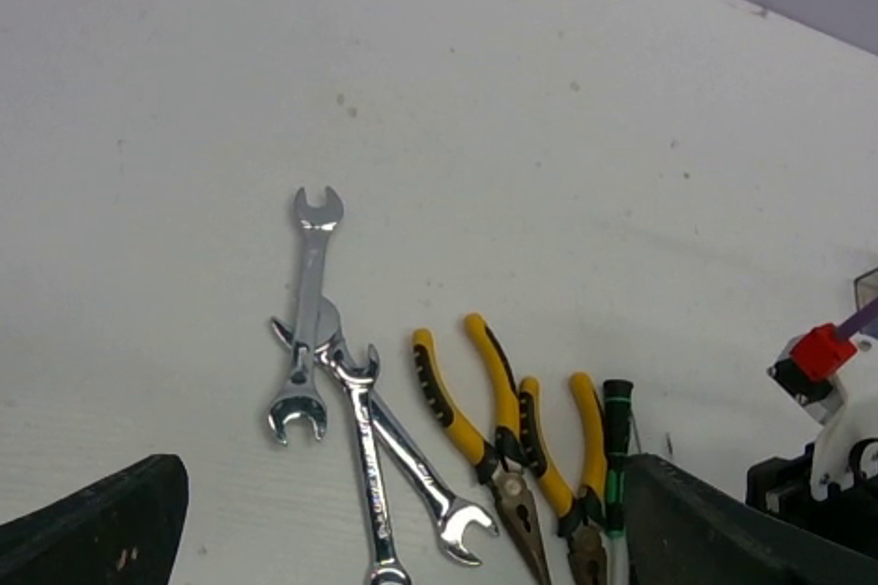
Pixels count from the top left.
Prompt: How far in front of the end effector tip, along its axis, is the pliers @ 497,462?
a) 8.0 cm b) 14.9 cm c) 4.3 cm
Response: b

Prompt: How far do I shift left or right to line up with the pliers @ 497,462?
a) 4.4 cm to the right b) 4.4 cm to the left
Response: a

